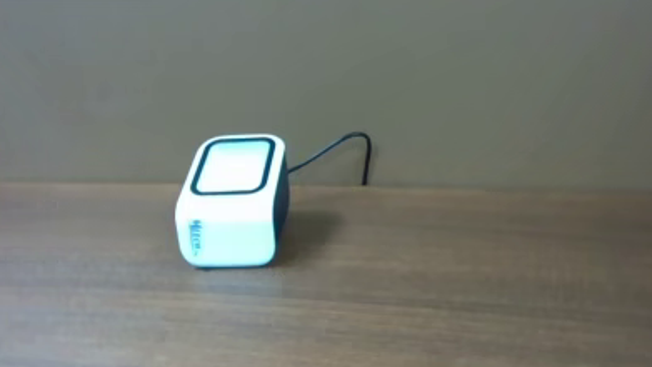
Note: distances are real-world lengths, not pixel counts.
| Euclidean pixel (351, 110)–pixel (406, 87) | 6.7 cm |
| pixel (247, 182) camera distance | 50.0 cm |
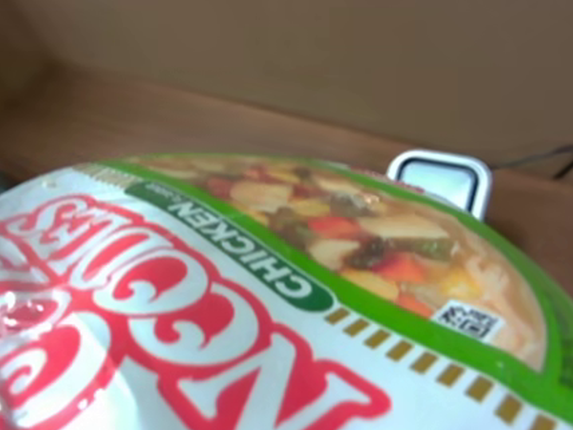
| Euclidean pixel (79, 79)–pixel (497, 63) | 69.7 cm |
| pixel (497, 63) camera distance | 42.1 cm |
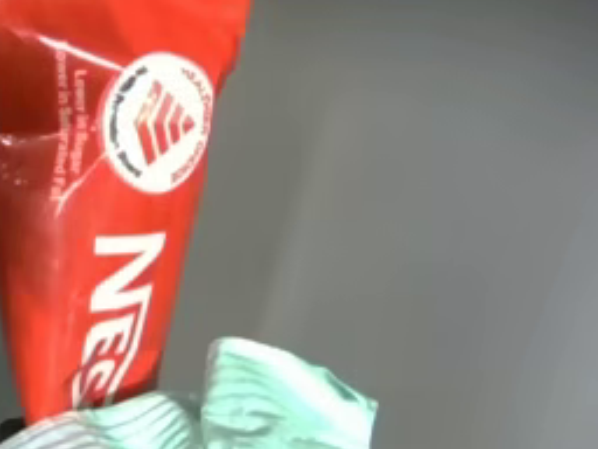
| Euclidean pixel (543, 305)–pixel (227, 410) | 13.7 cm |
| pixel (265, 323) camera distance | 17.7 cm |
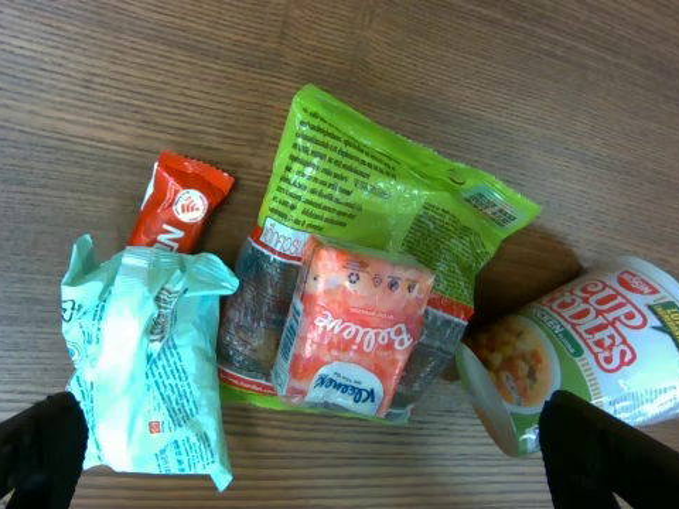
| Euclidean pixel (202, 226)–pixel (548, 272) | 21.6 cm |
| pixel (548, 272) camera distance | 29.8 cm |
